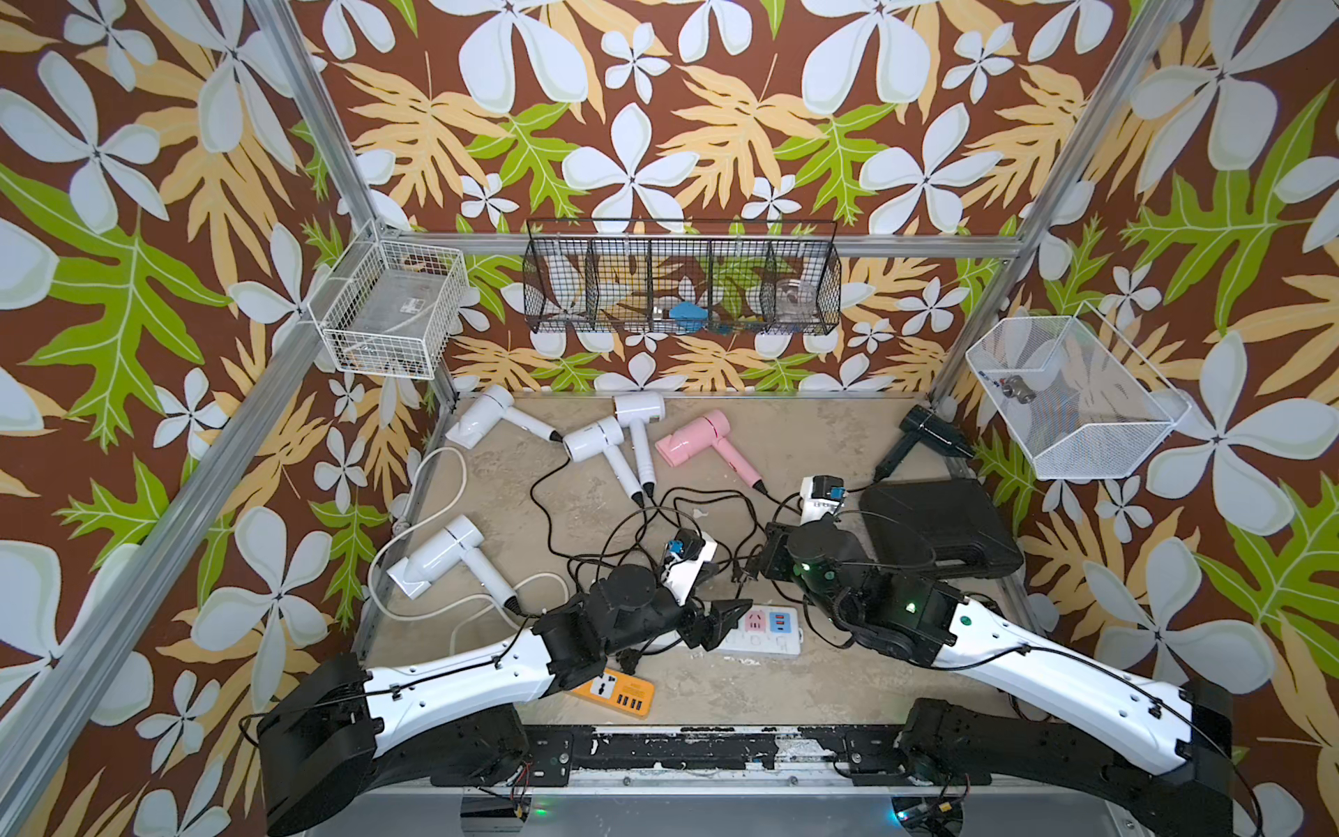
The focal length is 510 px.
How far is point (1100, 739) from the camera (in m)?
0.449
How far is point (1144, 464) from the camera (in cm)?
71.4
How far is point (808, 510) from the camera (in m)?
0.647
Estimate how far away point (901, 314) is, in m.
1.099
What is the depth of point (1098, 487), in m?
0.795
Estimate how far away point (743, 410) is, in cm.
121.6
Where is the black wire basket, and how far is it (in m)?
(731, 277), 0.995 m
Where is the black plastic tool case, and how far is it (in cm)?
(936, 531), 93.1 cm
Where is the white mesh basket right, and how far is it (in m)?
(1077, 400), 0.832 m
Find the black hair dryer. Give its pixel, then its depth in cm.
(921, 423), 111.0 cm
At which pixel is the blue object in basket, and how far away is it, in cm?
(692, 317), 96.0 cm
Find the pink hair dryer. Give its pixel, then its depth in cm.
(707, 432), 109.4 cm
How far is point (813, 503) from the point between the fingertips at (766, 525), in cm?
11.0
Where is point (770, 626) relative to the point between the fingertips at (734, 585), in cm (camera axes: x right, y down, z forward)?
7.8, 10.4, 13.0
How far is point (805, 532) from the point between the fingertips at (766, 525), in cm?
19.2
